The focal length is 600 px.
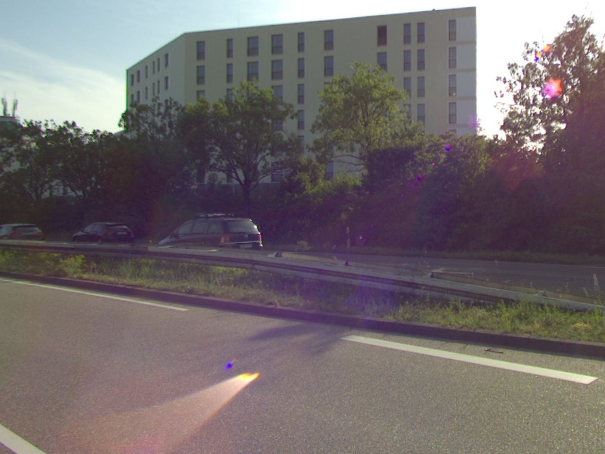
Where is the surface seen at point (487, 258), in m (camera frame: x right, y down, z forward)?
(6.51, 1.08, 20.36)

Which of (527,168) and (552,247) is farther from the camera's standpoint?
(527,168)

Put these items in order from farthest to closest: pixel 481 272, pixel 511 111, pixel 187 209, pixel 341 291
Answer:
pixel 187 209, pixel 511 111, pixel 481 272, pixel 341 291

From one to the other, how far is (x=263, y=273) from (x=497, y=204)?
14.8 m

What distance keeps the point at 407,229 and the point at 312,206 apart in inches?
349

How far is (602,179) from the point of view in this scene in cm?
1954

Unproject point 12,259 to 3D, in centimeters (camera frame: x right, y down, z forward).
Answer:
(-956, 102, 2147)

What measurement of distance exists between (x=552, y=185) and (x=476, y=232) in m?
3.70

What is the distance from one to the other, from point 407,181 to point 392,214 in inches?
96.9

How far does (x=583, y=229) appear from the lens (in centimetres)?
2074

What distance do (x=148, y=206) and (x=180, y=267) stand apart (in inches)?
1323

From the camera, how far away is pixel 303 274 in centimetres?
1107

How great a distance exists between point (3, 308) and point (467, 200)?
701 inches

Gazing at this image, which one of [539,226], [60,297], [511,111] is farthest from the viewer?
[511,111]

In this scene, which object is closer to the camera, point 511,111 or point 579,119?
point 579,119

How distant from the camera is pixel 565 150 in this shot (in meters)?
24.4

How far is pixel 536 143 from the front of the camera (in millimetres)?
23573

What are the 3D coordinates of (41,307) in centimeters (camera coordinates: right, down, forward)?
(-441, 132, 1097)

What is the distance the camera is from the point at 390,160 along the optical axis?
29358 millimetres

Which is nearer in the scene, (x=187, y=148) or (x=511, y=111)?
(x=511, y=111)

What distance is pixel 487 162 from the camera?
2700 centimetres

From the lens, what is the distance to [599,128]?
24.4 m

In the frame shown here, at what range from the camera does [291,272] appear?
11284mm
